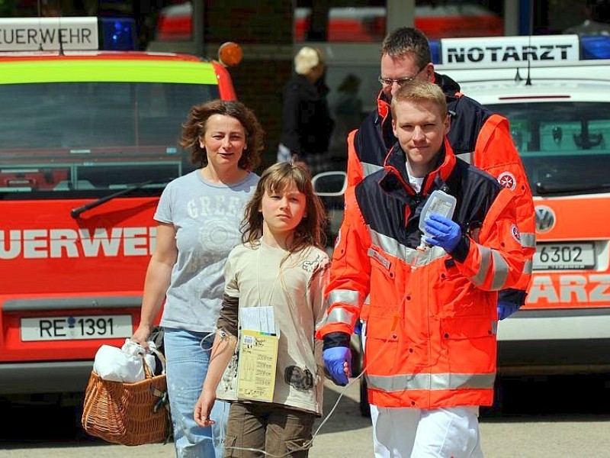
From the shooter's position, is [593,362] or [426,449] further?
[593,362]

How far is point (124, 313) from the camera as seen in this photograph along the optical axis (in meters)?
13.2

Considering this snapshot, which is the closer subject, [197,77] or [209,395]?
[209,395]

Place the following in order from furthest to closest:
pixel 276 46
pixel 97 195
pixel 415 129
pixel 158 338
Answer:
pixel 276 46
pixel 97 195
pixel 158 338
pixel 415 129

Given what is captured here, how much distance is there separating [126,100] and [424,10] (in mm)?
15509

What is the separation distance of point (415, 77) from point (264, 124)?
18395mm

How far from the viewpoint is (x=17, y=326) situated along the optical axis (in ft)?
43.2

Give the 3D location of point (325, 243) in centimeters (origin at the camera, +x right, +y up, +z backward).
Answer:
(8, -6, -1005)

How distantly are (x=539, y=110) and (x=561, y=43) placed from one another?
6.87ft

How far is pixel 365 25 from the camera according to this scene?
94.8 feet

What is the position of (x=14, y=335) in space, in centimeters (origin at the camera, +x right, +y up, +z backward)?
(-148, -54, -1318)

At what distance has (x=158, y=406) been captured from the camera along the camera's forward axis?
34.3ft

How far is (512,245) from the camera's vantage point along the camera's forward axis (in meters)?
8.50

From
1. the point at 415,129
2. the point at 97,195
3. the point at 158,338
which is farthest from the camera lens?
the point at 97,195

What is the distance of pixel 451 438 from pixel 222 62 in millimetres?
6184

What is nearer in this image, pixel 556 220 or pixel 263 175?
pixel 263 175

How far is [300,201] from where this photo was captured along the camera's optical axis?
30.8ft

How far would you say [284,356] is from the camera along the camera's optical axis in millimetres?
9156

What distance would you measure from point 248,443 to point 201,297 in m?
1.32

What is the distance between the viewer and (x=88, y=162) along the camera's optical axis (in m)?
13.4

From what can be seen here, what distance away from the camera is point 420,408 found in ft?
28.0

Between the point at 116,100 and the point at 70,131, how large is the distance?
320 millimetres

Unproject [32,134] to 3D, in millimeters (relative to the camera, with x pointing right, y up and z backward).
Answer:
(-1407, 486, -13406)
